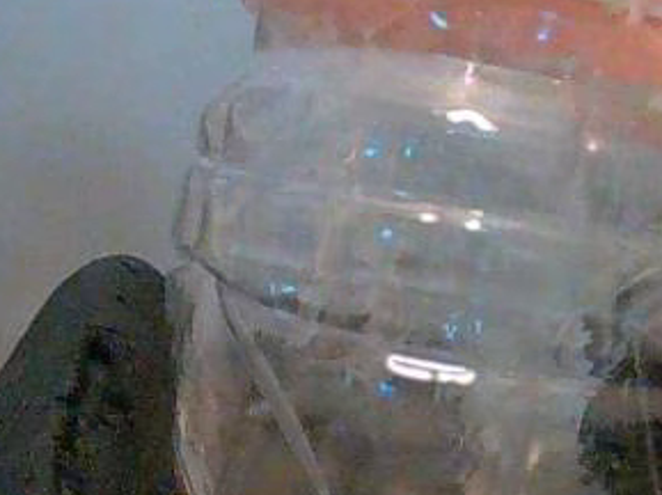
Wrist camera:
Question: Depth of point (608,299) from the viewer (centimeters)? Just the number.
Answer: 6.9

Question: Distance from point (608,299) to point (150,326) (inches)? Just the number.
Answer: 1.5

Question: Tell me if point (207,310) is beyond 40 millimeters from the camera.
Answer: Yes

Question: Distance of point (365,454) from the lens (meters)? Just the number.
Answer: 0.074

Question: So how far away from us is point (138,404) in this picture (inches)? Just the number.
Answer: 3.0

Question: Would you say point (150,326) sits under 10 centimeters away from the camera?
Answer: Yes

